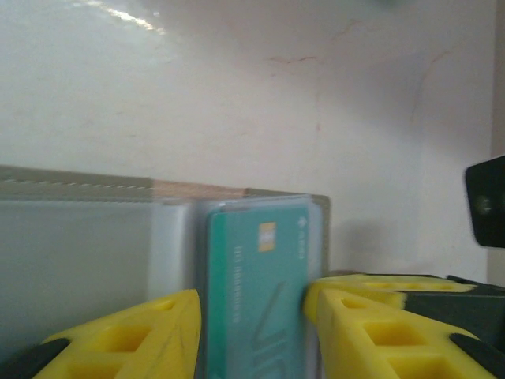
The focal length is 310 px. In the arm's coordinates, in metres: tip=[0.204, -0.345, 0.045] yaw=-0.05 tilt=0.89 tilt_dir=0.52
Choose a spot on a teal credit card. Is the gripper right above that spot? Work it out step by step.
Teal credit card: at (258, 246)
Going straight down, the gripper lands at: (214, 288)
Error right in the picture: about 0.021 m
Error up in the picture: about 0.011 m
Picture right, in the arm's axes = (cos(yaw), sin(yaw)) = (cos(-0.05), sin(-0.05)) = (0.999, -0.050)
Picture up, in the arm's axes = (-sin(yaw), cos(yaw)) = (0.050, 0.999)
Move = error right * picture right + error up * picture up = 0.021 * (0.999, -0.050) + 0.011 * (0.050, 0.999) = (0.022, 0.010) m
Target = tip + move = (0.204, -0.345) + (0.022, 0.010) = (0.226, -0.335) m
Distance to move = sqrt(0.022^2 + 0.010^2) = 0.024 m
Lined up (within 0.02 m)? 0.024 >= 0.02, so no
